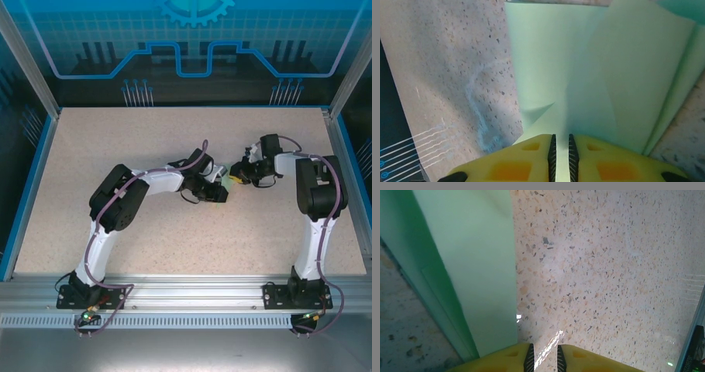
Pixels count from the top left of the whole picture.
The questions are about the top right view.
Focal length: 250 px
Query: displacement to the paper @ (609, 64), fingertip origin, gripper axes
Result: Right 0.5 inches; up 1.5 inches; back 0.1 inches
